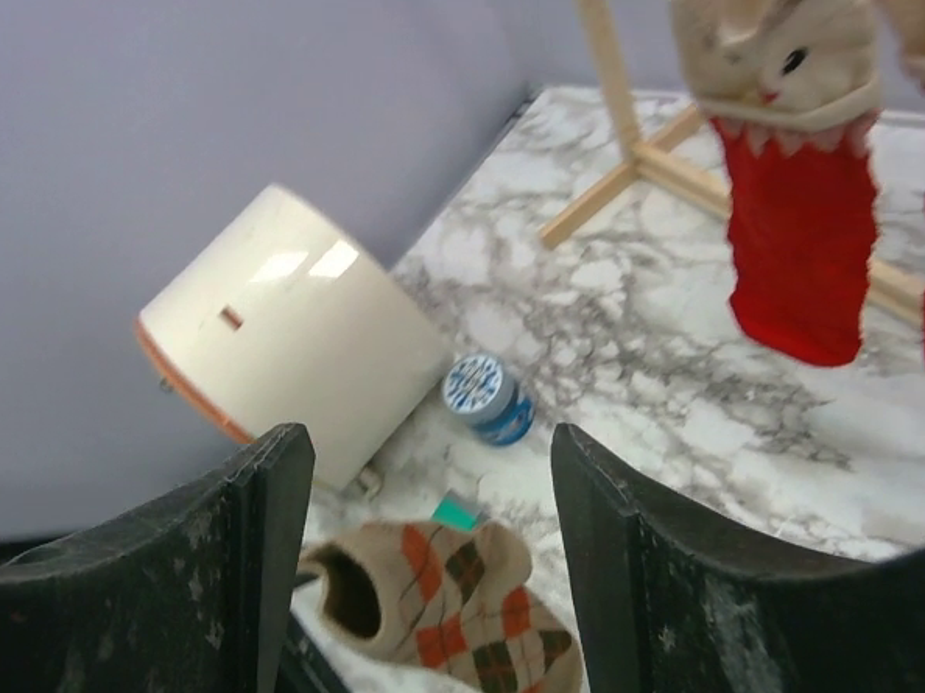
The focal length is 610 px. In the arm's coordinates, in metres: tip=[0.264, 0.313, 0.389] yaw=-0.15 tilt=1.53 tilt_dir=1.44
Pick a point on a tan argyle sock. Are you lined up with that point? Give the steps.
Tan argyle sock: pixel (424, 594)
Where the gripper would land if it went straight down: (689, 686)
Error right in the image ~ -0.058 m
Error up in the image ~ -0.001 m
Image right, in the arm's axes = (cos(yaw), sin(yaw)) = (cos(-0.15), sin(-0.15)) = (0.989, -0.149)
Image up, in the arm's axes = (-sin(yaw), cos(yaw)) = (0.149, 0.989)
Move = error right * image right + error up * image up = -0.058 * (0.989, -0.149) + (-0.001) * (0.149, 0.989) = (-0.058, 0.008) m
Target = tip + move = (0.264, 0.313) + (-0.058, 0.008) = (0.206, 0.321) m
Length of the move = sqrt((-0.058)**2 + 0.008**2) = 0.059 m
Lined up (within 0.02 m)? 0.059 >= 0.02, so no
